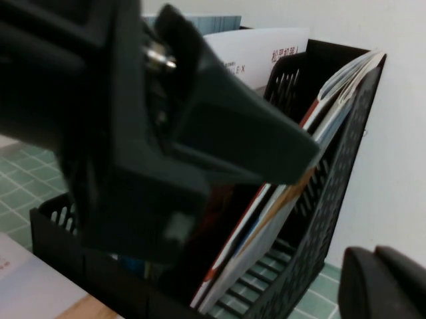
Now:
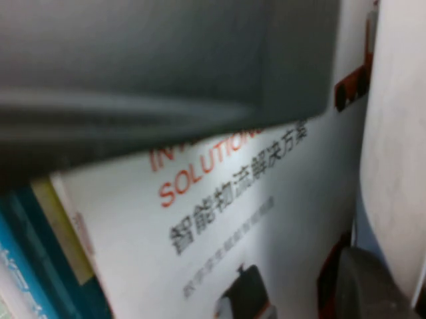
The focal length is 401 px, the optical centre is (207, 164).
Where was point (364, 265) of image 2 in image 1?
on the gripper
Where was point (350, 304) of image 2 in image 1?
on the gripper
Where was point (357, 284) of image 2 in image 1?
on the gripper
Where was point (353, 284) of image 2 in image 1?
on the gripper
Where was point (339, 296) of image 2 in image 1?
on the gripper
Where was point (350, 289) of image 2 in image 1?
on the gripper
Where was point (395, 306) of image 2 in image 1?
on the gripper
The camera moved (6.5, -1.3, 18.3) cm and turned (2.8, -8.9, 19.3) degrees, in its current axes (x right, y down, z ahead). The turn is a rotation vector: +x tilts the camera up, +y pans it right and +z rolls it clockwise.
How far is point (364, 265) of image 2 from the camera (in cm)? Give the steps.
In image 1: it moves with the camera, so can't triangulate
Depth ≈ 9.9 cm
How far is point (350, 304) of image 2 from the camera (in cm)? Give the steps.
In image 1: it moves with the camera, so can't triangulate
Depth ≈ 9.8 cm
